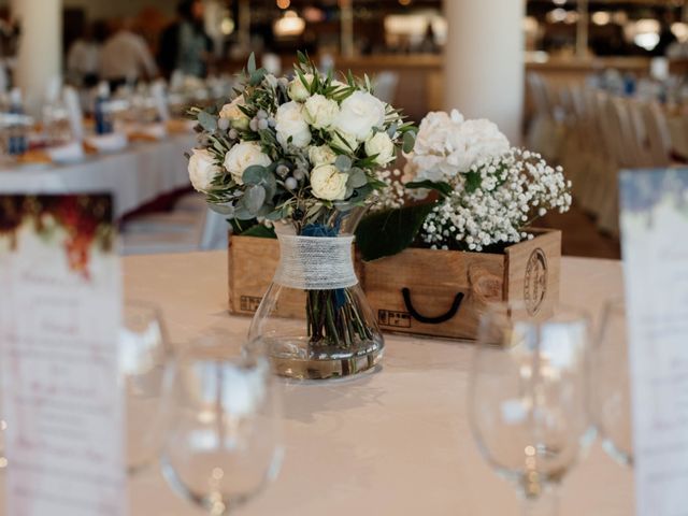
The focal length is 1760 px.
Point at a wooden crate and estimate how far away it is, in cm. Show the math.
Location: (462, 285)
Edge pixels: (368, 300), (557, 270)
Apparent size = sqrt((557 - 368)**2 + (300 - 270)**2) = 191 px
Actual size ~ 24.1 cm
Distance = focal length * actual size / apparent size = 1760 * 24.1 / 191 = 222.1 cm
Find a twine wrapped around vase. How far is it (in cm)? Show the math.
Location: (315, 262)
Edge pixels: (280, 261), (353, 263)
Apparent size = sqrt((353 - 280)**2 + (263 - 261)**2) = 73 px
Actual size ~ 8.3 cm
Distance = focal length * actual size / apparent size = 1760 * 8.3 / 73 = 200.1 cm
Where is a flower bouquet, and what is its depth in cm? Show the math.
Location: (302, 202)
Edge pixels: (299, 54), (325, 376)
Apparent size = sqrt((325 - 299)**2 + (376 - 54)**2) = 323 px
Actual size ~ 36.3 cm
Distance = focal length * actual size / apparent size = 1760 * 36.3 / 323 = 197.8 cm
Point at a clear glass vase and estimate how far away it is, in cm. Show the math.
Location: (317, 312)
Edge pixels: (304, 237), (328, 377)
Apparent size = sqrt((328 - 304)**2 + (377 - 237)**2) = 142 px
Actual size ~ 16.4 cm
Distance = focal length * actual size / apparent size = 1760 * 16.4 / 142 = 203.3 cm
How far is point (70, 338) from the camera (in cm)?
144.6
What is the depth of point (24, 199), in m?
1.469
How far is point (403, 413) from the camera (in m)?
1.919
